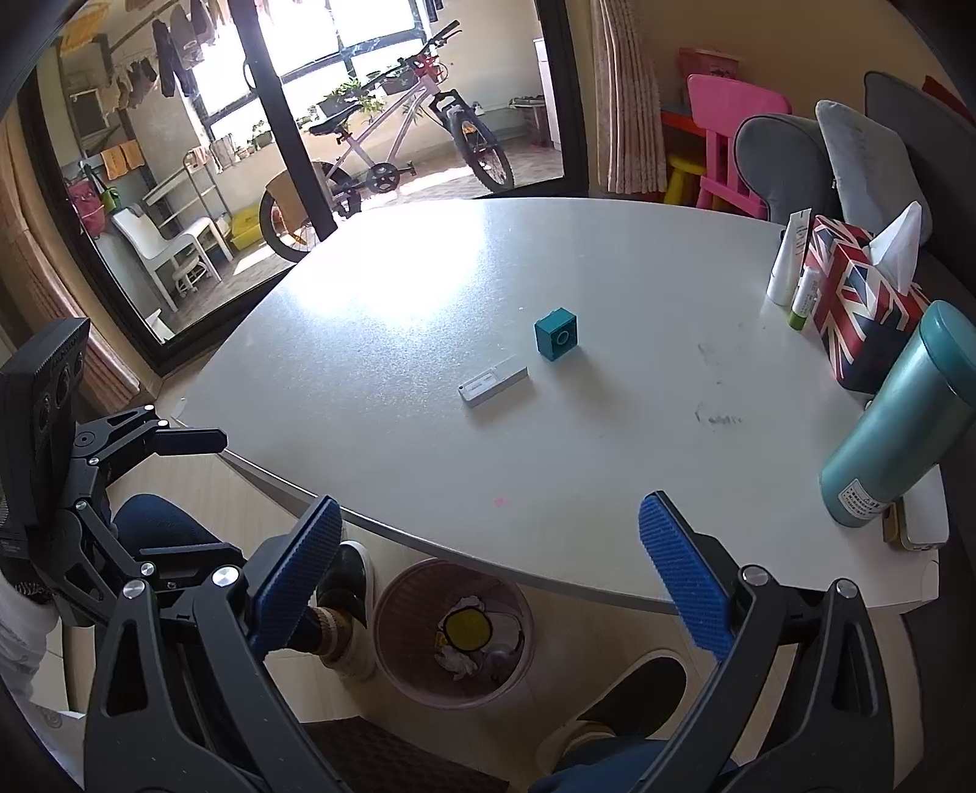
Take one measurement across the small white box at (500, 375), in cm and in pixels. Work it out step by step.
True size ≈ 5.9 cm
Edges: (462, 398), (524, 363)
Size in the image = sqrt((524 - 462)^2 + (398 - 363)^2) = 71 px
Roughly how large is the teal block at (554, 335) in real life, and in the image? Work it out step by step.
True size ≈ 4.0 cm
Edges: (537, 346), (576, 321)
Size in the image = sqrt((576 - 537)^2 + (346 - 321)^2) = 46 px
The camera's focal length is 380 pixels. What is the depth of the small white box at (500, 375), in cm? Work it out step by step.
Distance from the camera = focal length * true size / size in the image = 380 * 5.9 / 71 = 31.6 cm
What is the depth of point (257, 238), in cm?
227.8
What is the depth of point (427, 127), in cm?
208.7
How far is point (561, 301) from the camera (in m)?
0.364
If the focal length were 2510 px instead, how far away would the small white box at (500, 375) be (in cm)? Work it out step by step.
Distance from the camera = focal length * true size / size in the image = 2510 * 5.9 / 71 = 208.6 cm
